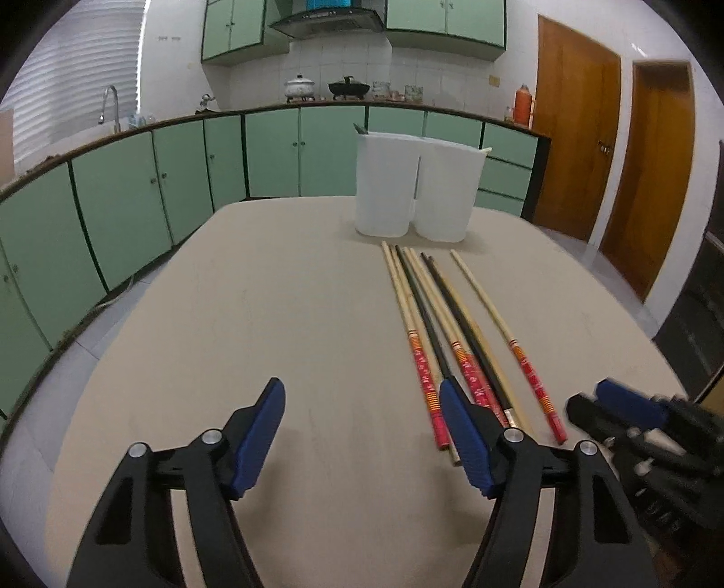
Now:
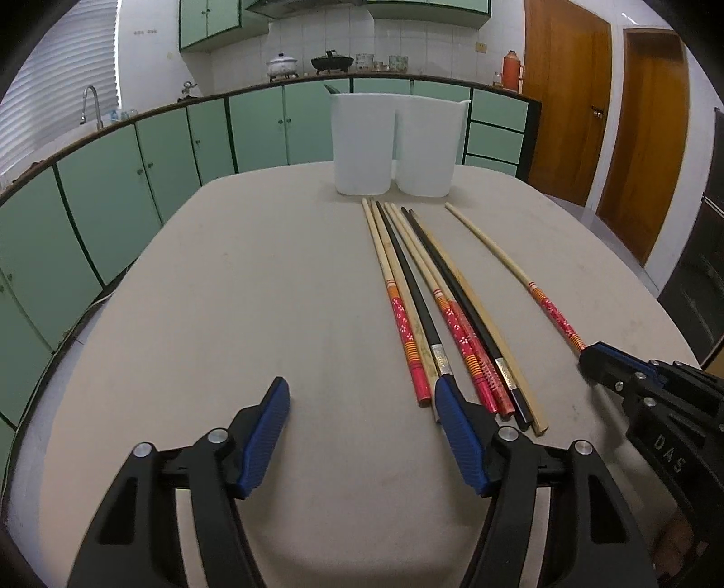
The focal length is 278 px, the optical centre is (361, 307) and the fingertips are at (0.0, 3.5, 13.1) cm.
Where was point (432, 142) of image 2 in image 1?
[452, 189]
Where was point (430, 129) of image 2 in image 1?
[451, 176]
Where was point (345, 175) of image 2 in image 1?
[366, 216]
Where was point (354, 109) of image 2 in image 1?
[381, 151]
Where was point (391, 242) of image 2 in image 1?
[412, 291]
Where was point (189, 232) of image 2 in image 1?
[210, 257]
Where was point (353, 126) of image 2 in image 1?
[378, 169]
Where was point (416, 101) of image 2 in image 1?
[440, 147]
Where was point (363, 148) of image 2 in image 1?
[386, 191]
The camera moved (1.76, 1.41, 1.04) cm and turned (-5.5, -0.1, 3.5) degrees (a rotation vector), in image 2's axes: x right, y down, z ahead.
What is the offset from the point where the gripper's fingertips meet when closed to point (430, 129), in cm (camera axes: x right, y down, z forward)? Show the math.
Match in image 1: (451, 176)
Lens distortion: too large to triangulate
Estimated depth ≈ 24.7 cm
Right of the camera ≈ 7.3 cm
Down from the camera ≈ -19.0 cm
Offset = (right, down, depth) − fingertips = (7.3, -19.0, 24.7) − (0.0, 3.5, 13.1) = (7.3, -22.5, 11.6) cm
Between the fingers? no
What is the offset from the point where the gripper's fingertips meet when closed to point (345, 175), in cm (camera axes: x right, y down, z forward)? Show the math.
Match in image 1: (366, 216)
Lens distortion: too large to triangulate
Estimated depth ≈ 29.2 cm
Right of the camera ≈ -1.9 cm
Down from the camera ≈ -15.0 cm
Offset = (right, down, depth) − fingertips = (-1.9, -15.0, 29.2) − (0.0, 3.5, 13.1) = (-1.9, -18.5, 16.1) cm
Between the fingers? no
